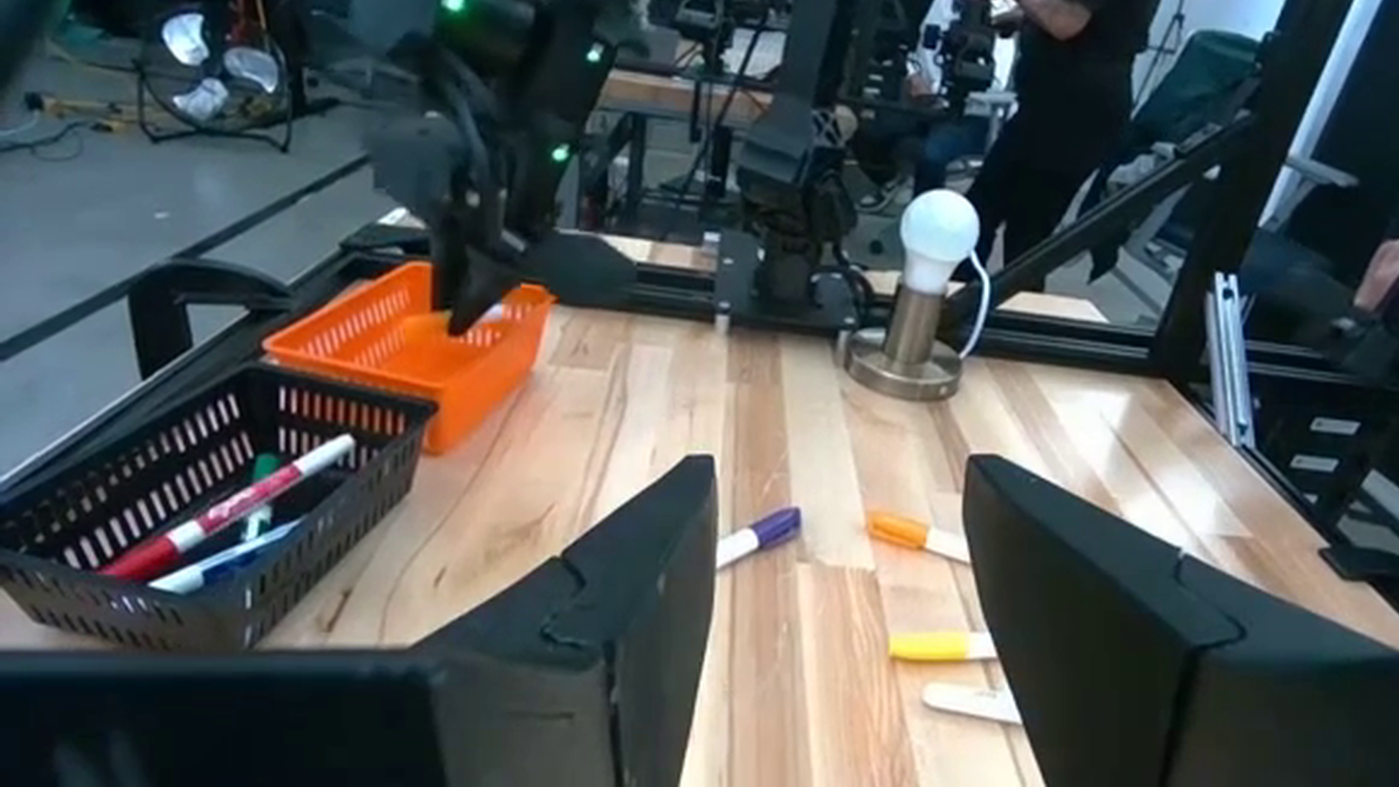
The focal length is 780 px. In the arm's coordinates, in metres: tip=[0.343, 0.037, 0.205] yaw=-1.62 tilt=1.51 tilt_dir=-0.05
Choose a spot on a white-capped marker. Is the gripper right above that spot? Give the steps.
White-capped marker: pixel (990, 703)
Where the gripper would land: below the picture
Offset right in the picture ≈ 0.106 m
Offset up in the picture ≈ 0.167 m
Picture right, in the arm's axes = (cos(yaw), sin(yaw)) = (cos(-1.62), sin(-1.62)) = (-0.049, -0.999)
Picture up, in the arm's axes = (-sin(yaw), cos(yaw)) = (0.999, -0.049)
Move = offset right · picture right + offset up · picture up = 0.106 · (-0.049, -0.999) + 0.167 · (0.999, -0.049) = (0.162, -0.114) m
Target = tip + move = (0.343, 0.037) + (0.162, -0.114) = (0.505, -0.077) m
Length of the move = √(0.162² + (-0.114)²) = 0.198 m
Lined up (within 0.02 m)? 0.198 ≥ 0.02, so no
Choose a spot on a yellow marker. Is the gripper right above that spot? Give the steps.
Yellow marker: pixel (912, 645)
Where the gripper would land: below the picture
Offset right in the picture ≈ 0.074 m
Offset up in the picture ≈ 0.195 m
Picture right, in the arm's axes = (cos(yaw), sin(yaw)) = (cos(-1.62), sin(-1.62)) = (-0.049, -0.999)
Picture up, in the arm's axes = (-sin(yaw), cos(yaw)) = (0.999, -0.049)
Move = offset right · picture right + offset up · picture up = 0.074 · (-0.049, -0.999) + 0.195 · (0.999, -0.049) = (0.191, -0.083) m
Target = tip + move = (0.343, 0.037) + (0.191, -0.083) = (0.534, -0.046) m
Length of the move = √(0.191² + (-0.083)²) = 0.208 m
Lined up (within 0.02 m)? 0.208 ≥ 0.02, so no
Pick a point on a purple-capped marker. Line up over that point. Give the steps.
Purple-capped marker: pixel (775, 529)
Where the gripper would land: below the picture
Offset right in the picture ≈ 0.006 m
Offset up in the picture ≈ 0.264 m
Picture right, in the arm's axes = (cos(yaw), sin(yaw)) = (cos(-1.62), sin(-1.62)) = (-0.049, -0.999)
Picture up, in the arm's axes = (-sin(yaw), cos(yaw)) = (0.999, -0.049)
Move = offset right · picture right + offset up · picture up = 0.006 · (-0.049, -0.999) + 0.264 · (0.999, -0.049) = (0.263, -0.019) m
Target = tip + move = (0.343, 0.037) + (0.263, -0.019) = (0.606, 0.018) m
Length of the move = √(0.263² + (-0.019)²) = 0.264 m
Already lined up (within 0.02 m)? 0.264 ≥ 0.02, so no
